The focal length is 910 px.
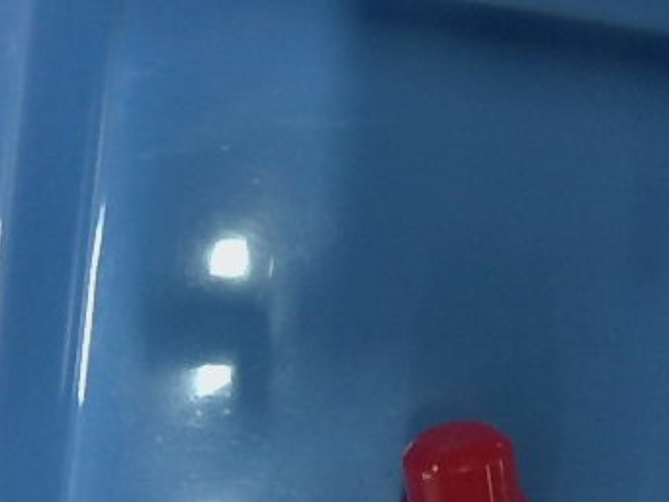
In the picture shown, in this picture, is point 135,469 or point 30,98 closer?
point 30,98

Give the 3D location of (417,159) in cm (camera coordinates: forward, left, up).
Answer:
(21.6, -2.0, 2.2)

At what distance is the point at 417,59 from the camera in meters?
0.21

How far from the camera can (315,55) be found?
21.3cm

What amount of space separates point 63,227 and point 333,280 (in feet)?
0.21

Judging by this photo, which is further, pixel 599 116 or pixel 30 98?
pixel 599 116

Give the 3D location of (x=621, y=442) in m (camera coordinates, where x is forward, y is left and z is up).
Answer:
(0.226, -0.073, -0.049)

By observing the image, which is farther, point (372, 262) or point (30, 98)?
point (372, 262)

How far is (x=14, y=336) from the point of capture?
197 millimetres

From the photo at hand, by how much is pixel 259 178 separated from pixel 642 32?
9.6 centimetres

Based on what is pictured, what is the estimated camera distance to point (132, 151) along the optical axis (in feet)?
0.70

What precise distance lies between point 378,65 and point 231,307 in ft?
0.22

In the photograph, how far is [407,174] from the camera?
217 mm

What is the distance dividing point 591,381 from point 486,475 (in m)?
0.04

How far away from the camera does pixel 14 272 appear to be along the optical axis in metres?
0.19

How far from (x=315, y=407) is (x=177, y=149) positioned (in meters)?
0.07

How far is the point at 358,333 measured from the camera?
0.22 metres

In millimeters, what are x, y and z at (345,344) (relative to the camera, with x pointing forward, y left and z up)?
(222, -3, -23)

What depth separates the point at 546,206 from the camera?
218mm

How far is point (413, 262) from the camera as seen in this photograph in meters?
0.22

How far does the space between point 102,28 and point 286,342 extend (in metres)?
0.08
